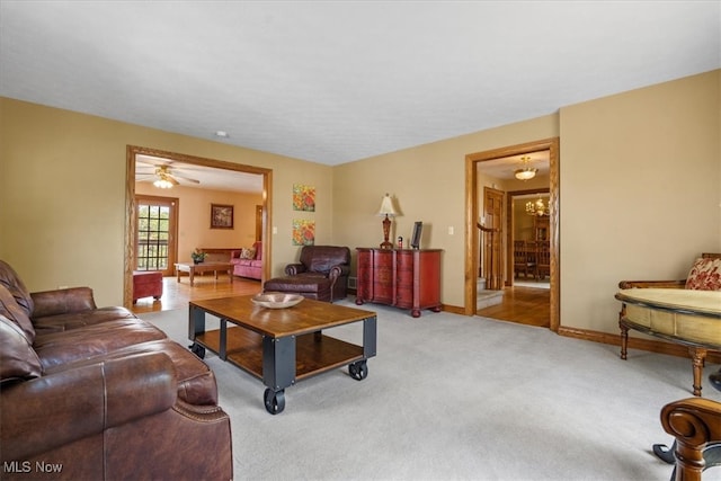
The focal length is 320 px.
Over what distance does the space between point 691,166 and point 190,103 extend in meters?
4.90

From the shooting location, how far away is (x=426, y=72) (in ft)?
9.36

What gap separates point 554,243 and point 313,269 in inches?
142

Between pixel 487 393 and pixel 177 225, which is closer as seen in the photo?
pixel 487 393

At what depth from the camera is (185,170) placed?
6941mm

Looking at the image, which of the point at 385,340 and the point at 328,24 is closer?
the point at 328,24

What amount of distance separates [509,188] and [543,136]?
12.9 ft

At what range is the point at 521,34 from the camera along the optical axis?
2330 millimetres

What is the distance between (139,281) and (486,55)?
538 cm

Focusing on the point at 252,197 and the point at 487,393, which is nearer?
the point at 487,393

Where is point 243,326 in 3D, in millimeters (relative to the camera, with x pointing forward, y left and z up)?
(2033, 733, -538)

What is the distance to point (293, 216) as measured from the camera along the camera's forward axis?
5.88 m

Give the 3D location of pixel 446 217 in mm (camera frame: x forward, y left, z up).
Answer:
(4695, -1250, 327)

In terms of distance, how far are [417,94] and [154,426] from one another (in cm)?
329

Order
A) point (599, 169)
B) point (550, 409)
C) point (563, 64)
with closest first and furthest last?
point (550, 409) < point (563, 64) < point (599, 169)

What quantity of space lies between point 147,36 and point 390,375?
3048 millimetres

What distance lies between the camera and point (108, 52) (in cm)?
256

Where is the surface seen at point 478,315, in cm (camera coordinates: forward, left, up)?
(441, -160, -103)

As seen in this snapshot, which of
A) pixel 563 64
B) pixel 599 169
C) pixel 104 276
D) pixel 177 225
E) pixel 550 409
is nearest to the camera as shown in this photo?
pixel 550 409

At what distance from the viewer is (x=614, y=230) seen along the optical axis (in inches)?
128

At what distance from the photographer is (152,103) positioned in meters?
3.52

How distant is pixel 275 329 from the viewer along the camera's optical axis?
1898mm

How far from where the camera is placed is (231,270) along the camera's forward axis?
25.6 feet
